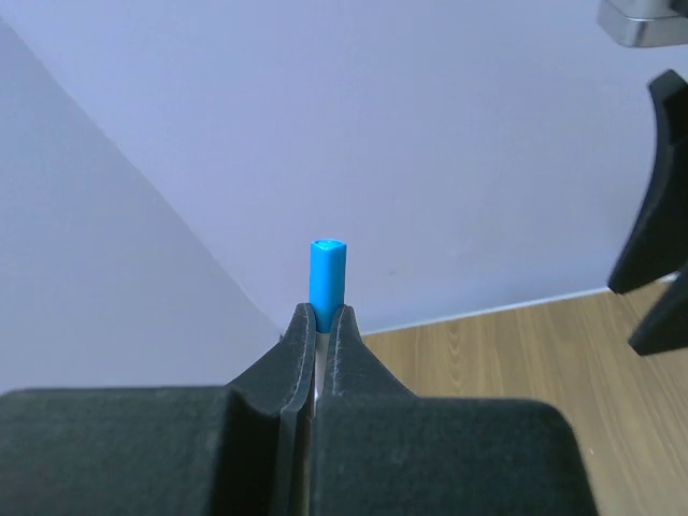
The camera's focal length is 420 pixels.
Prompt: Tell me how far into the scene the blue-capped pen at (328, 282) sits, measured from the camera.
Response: Somewhere near 13.5cm.

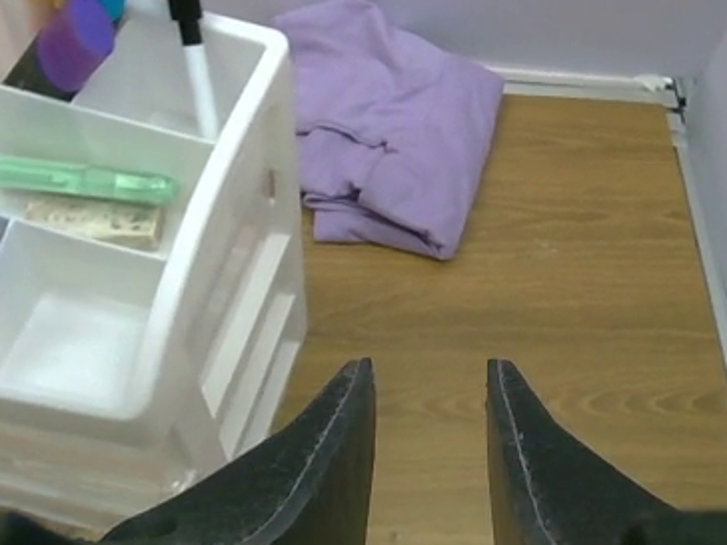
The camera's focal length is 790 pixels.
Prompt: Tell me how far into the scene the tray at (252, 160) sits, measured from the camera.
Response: Somewhere near 34.4cm.

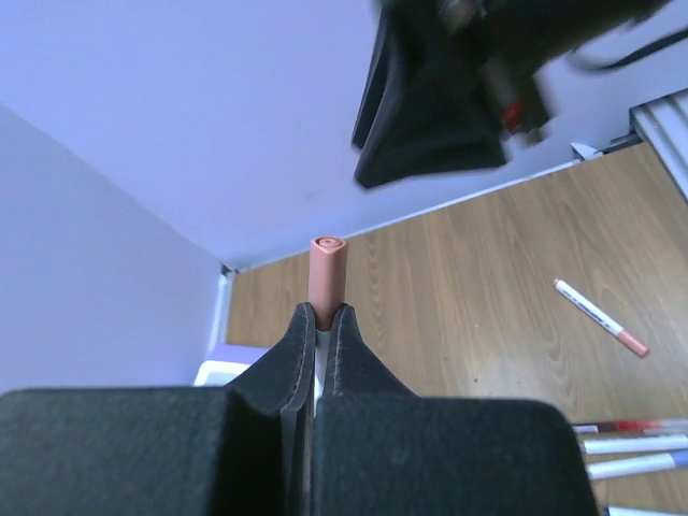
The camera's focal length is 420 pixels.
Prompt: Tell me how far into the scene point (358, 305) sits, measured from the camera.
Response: Somewhere near 64.7cm.

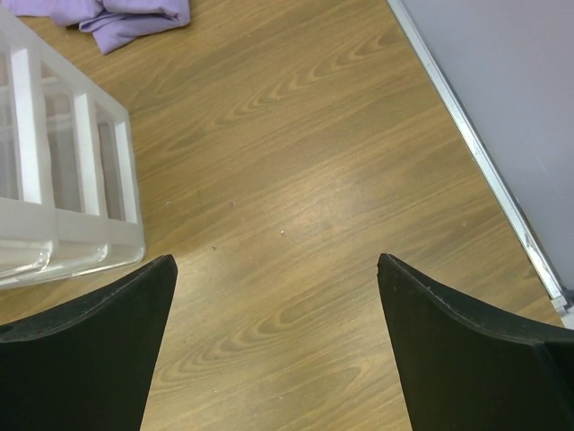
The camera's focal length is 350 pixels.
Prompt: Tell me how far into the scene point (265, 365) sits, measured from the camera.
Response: Somewhere near 34.4cm.

